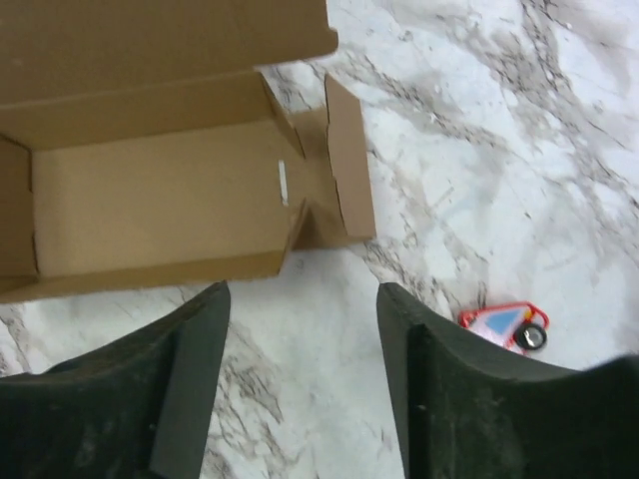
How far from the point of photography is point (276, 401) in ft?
0.821

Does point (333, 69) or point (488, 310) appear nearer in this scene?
point (488, 310)

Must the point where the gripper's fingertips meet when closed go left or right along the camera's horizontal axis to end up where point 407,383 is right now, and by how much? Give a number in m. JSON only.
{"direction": "right", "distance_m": 0.030}

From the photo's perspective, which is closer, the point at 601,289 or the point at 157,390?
the point at 157,390

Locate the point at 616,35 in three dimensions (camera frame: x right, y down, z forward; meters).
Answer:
(0.189, -0.132, 0.249)

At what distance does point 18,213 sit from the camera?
255mm

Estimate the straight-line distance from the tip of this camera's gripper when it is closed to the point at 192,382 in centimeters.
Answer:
5.7

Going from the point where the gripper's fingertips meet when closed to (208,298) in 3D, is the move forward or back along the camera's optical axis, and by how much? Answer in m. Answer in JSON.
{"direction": "back", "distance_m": 0.027}

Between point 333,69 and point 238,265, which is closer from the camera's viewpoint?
point 238,265

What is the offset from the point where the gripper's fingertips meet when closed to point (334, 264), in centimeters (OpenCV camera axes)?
(1.5, -0.3, 10.4)

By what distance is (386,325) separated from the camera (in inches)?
5.41

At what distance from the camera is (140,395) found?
0.074 m

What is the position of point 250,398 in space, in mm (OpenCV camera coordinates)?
(-46, 101, 251)

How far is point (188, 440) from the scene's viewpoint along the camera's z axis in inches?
3.96

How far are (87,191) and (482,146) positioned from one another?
0.871 ft

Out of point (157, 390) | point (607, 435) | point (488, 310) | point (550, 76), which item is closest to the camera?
point (607, 435)

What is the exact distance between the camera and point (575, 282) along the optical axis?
0.794 feet

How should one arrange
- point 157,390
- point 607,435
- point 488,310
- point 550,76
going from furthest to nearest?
point 550,76, point 488,310, point 157,390, point 607,435

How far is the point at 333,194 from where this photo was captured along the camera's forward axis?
0.254 m

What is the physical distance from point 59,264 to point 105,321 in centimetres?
5.1

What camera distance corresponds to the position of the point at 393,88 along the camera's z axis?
257 mm

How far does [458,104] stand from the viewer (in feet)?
0.832

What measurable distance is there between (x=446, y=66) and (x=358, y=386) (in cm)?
21.5

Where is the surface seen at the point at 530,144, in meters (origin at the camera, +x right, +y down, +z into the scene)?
(0.134, -0.062, 0.249)

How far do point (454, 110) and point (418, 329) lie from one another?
0.655 ft

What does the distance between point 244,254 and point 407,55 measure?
170 mm

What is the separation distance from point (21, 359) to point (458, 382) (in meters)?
0.305
